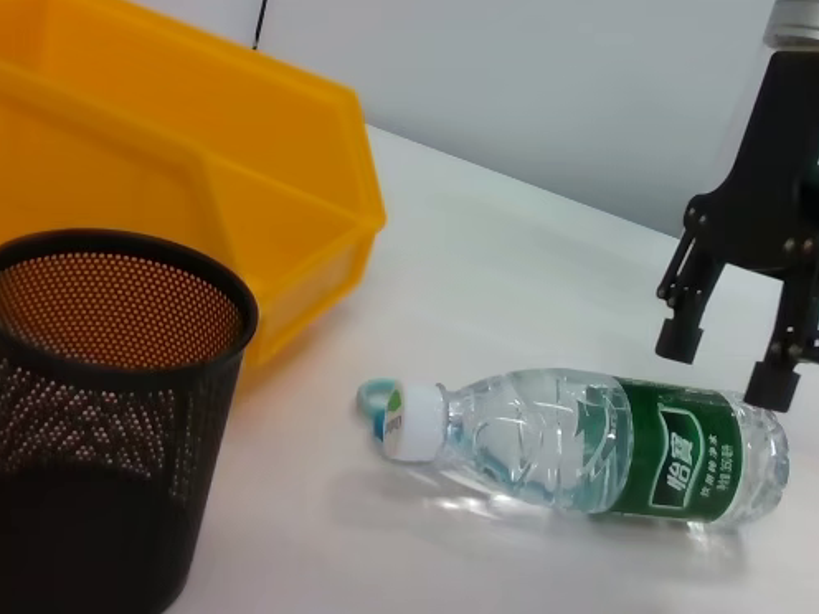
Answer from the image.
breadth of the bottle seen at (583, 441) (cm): 6
